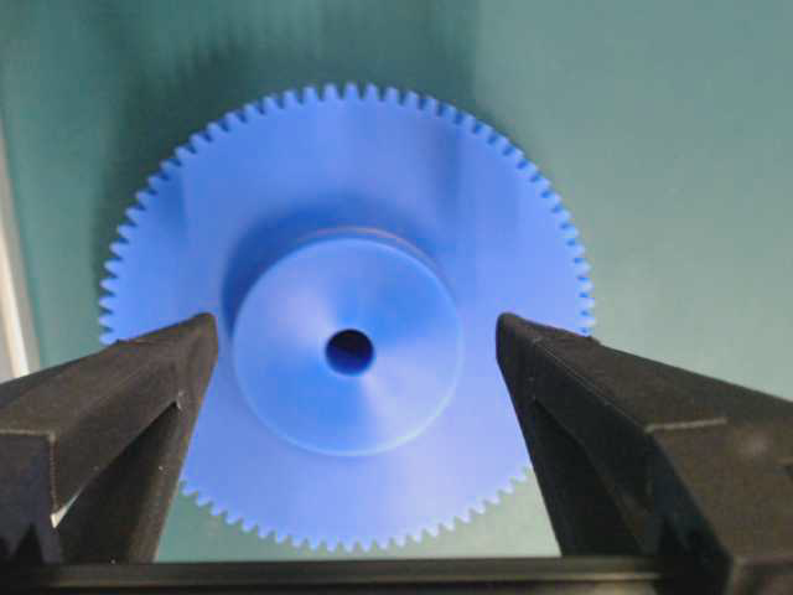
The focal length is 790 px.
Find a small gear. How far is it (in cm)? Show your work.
Location: (356, 229)
Edges: (244, 108), (467, 518)
Size in the image = √((467 - 244)² + (518 - 108)²) = 467 px
Real size ≈ 13.0 cm
Depth = focal length × real size / size in the image = 790 × 13.0 / 467 = 22.0 cm
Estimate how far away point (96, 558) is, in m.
0.12
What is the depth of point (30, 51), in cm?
19.7
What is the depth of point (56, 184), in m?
0.21
